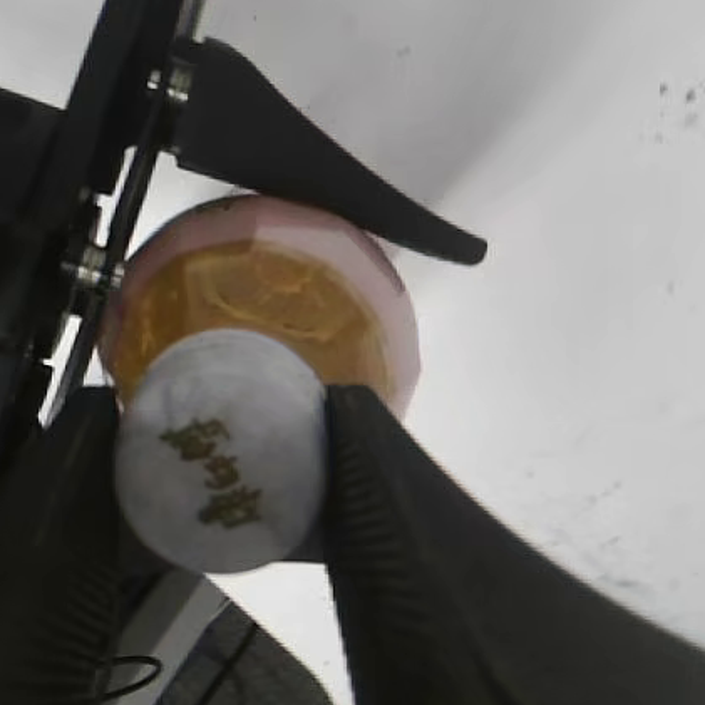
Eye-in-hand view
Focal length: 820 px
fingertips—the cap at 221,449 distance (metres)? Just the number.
0.016

